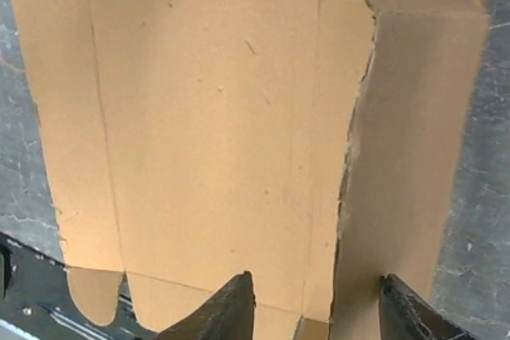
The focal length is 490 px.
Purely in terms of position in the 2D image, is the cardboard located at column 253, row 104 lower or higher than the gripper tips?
Higher.
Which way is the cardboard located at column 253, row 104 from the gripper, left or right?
left
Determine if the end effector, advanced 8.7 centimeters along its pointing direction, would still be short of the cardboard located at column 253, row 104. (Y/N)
Y.
